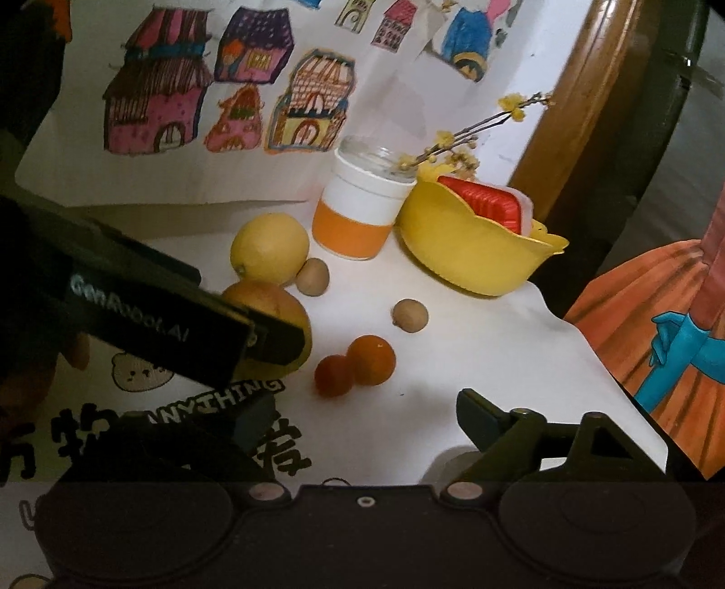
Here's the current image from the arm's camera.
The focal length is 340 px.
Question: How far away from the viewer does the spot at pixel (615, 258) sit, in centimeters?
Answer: 53.3

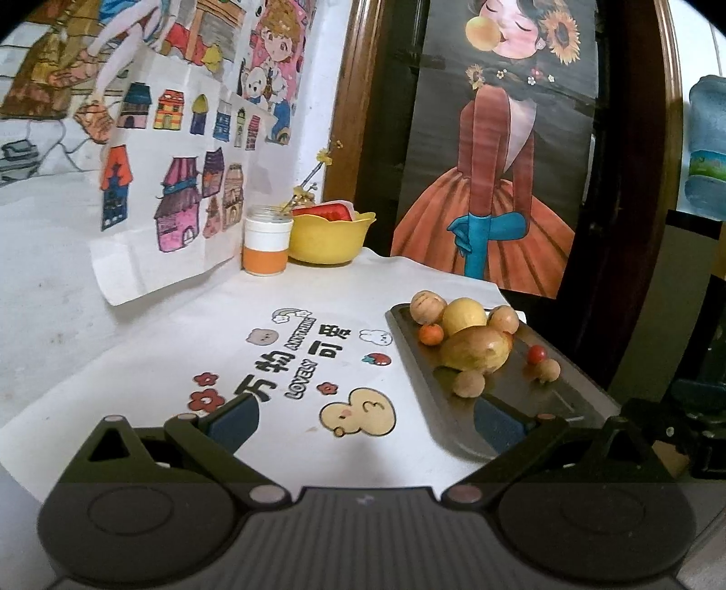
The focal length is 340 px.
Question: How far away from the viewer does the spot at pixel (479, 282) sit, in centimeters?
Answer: 72.0

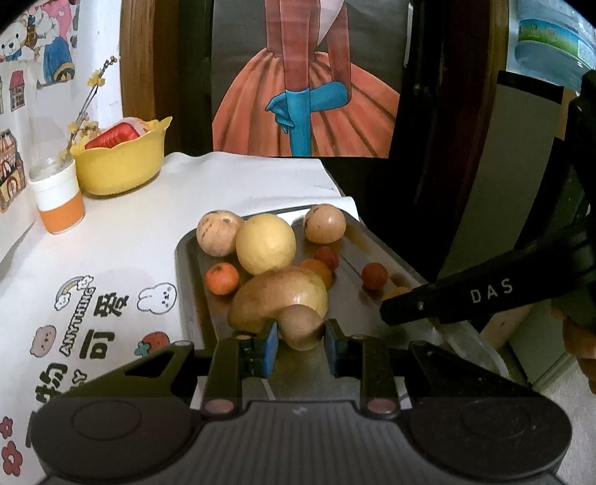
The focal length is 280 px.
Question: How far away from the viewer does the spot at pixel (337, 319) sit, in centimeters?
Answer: 21.8

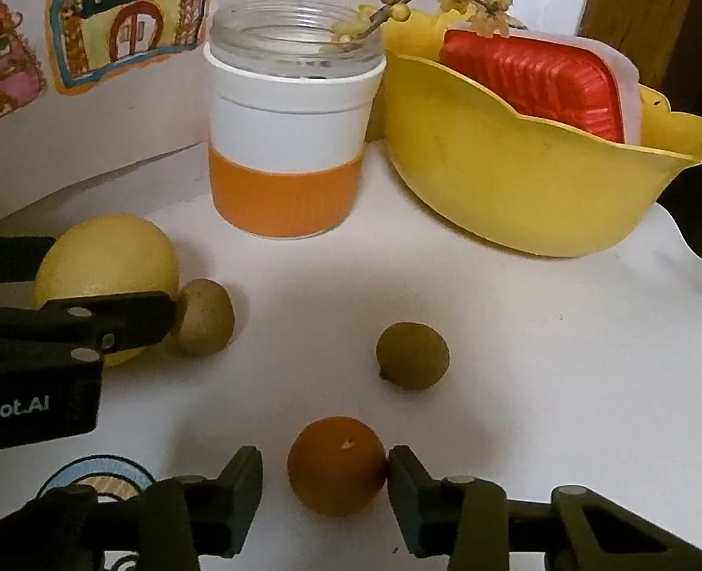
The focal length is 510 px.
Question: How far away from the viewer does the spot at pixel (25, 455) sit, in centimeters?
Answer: 15.3

